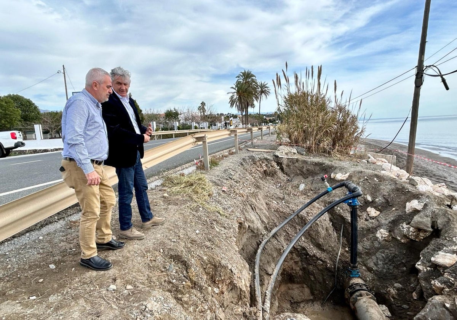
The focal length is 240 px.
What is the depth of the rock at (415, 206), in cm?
410.5
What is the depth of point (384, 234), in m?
4.195
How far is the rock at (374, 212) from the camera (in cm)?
464.1
